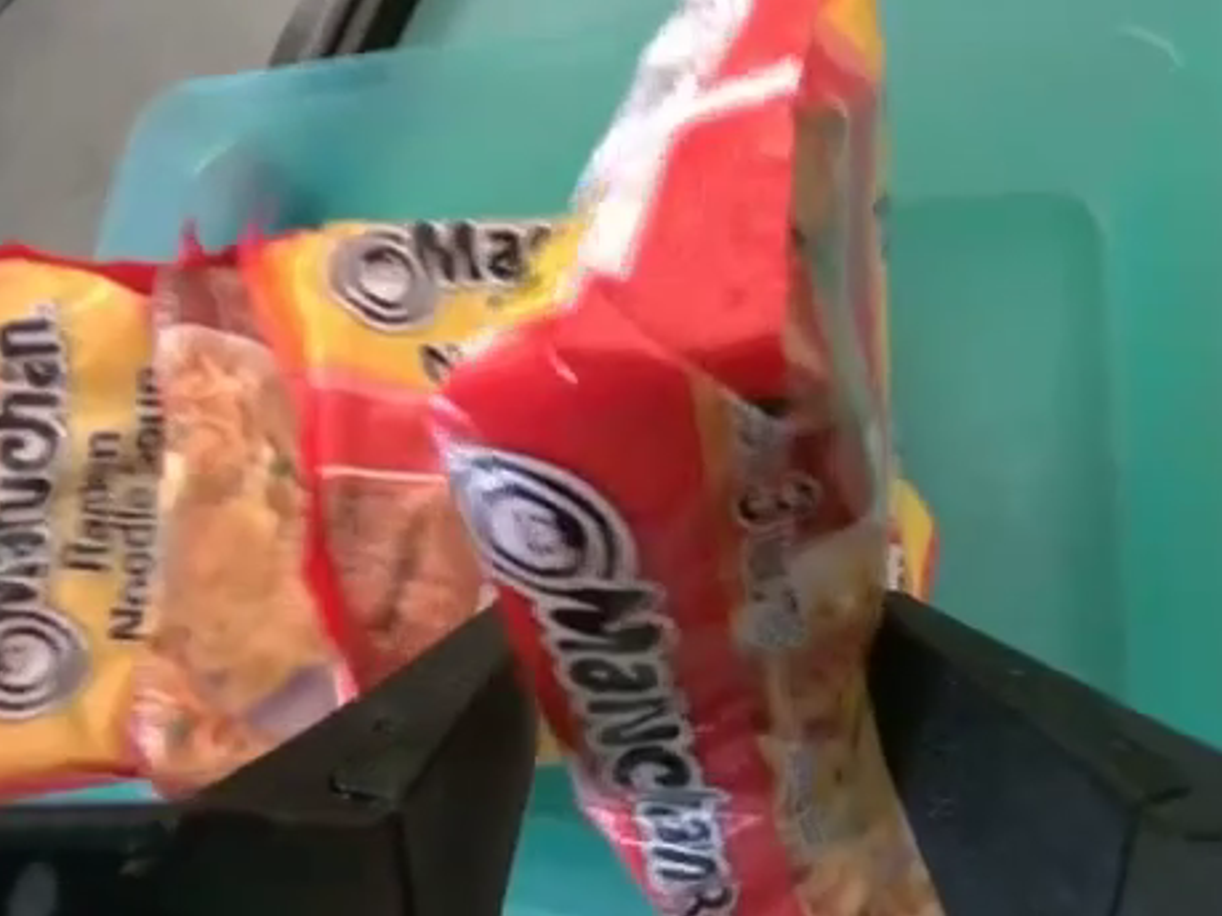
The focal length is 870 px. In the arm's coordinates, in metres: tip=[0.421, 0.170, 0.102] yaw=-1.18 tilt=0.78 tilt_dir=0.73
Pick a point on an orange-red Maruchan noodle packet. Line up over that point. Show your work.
Orange-red Maruchan noodle packet: at (664, 446)
Spot straight below the gripper: (707, 627)
Offset right in the picture ≈ 0.008 m (measured in the arm's xy plane; from this camera angle, the point appears left of the landing spot)
Offset up in the picture ≈ 0.004 m
Picture right, in the arm's axes = (cos(yaw), sin(yaw)) = (cos(-1.18), sin(-1.18)) = (0.381, -0.925)
Picture up, in the arm's axes = (-sin(yaw), cos(yaw)) = (0.925, 0.381)
Move = offset right * picture right + offset up * picture up = 0.008 * (0.381, -0.925) + 0.004 * (0.925, 0.381) = (0.007, -0.006) m
New position = tip + move = (0.421, 0.170) + (0.007, -0.006) = (0.428, 0.164) m
Distance to move = sqrt(0.007^2 + (-0.006)^2) = 0.009 m
Lined up before the move (within 0.02 m)? 0.009 < 0.02, so yes
